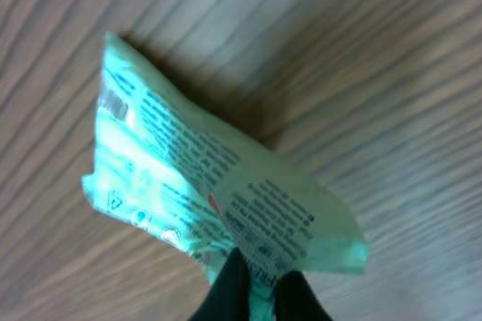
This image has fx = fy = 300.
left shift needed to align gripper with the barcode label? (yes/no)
Yes.

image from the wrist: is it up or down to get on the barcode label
As shown by the wrist cam, the gripper reaches the barcode label in aim by moving up.

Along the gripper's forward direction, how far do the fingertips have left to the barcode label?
The approach depth from the fingertips to the barcode label is about 5.1 centimetres.

